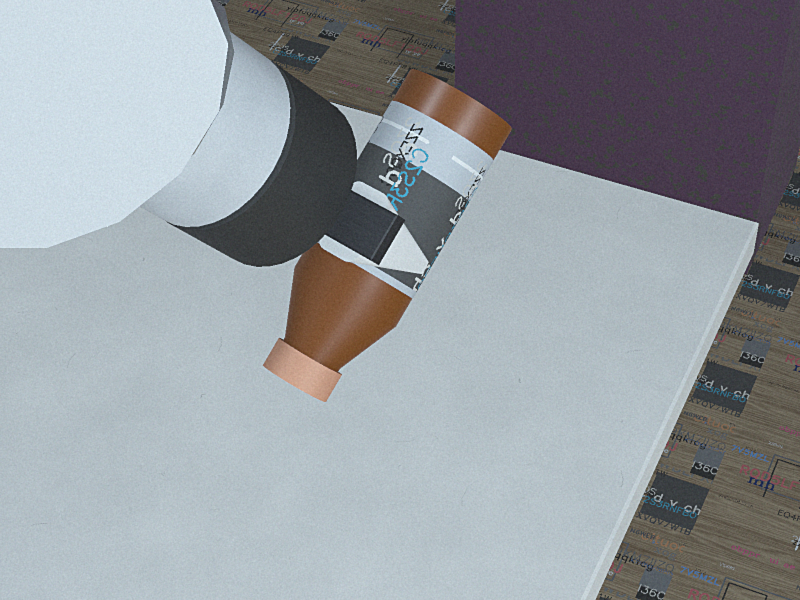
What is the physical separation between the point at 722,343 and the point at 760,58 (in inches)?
14.58

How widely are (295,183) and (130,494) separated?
40.8 centimetres

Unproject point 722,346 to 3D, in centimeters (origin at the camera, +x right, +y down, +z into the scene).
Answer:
(40.3, 5.8, 223.5)

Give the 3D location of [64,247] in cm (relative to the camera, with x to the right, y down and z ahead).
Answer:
(-21.4, -3.3, 113.8)

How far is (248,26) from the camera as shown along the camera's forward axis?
271.5 cm

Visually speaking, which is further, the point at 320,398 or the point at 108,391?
the point at 108,391

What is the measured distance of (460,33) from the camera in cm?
225.2

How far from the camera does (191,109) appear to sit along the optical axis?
1.796 ft

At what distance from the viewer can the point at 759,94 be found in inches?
83.40

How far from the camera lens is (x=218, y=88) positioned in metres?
0.547

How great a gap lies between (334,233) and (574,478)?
1.268 ft

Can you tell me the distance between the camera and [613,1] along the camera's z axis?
2118 millimetres

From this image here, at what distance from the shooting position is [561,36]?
7.174 feet

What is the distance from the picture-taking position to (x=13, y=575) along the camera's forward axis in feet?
3.143

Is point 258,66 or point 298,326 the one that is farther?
point 298,326

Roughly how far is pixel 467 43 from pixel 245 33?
553 mm

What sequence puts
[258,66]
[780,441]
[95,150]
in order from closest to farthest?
[95,150]
[258,66]
[780,441]

